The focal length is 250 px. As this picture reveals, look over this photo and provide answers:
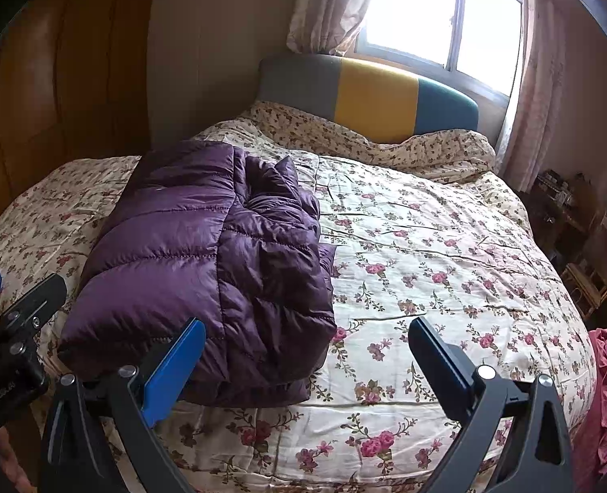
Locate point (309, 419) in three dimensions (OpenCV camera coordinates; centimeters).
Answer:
(0.4, 13.9, 16.4)

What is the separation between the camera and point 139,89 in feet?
3.675

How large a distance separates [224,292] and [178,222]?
76mm

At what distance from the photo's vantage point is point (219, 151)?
28.4cm

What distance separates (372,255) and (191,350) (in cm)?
29.3

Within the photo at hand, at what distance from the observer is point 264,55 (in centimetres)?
107.0

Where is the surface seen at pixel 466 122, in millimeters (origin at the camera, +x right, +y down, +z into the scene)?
(829, -641, 949)

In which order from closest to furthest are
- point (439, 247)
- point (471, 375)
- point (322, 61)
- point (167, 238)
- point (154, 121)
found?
point (471, 375) < point (167, 238) < point (439, 247) < point (322, 61) < point (154, 121)

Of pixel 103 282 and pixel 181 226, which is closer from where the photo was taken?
pixel 103 282

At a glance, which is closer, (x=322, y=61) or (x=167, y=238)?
(x=167, y=238)

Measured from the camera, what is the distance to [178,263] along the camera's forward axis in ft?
0.507

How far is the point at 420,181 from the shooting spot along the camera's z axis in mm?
764

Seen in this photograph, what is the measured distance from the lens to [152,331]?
12.1 cm

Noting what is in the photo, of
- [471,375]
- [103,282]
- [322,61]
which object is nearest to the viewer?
[471,375]

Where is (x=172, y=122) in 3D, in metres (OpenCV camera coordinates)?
(-0.879, -0.835, 1.342)

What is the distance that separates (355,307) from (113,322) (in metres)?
0.234

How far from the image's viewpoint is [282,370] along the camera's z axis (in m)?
0.142

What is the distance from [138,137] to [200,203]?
168.5cm

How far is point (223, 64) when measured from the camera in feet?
3.638

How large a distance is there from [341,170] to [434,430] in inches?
25.54

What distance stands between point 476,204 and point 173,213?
0.863m

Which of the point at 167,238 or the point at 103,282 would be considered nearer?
the point at 103,282

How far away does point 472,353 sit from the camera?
218mm
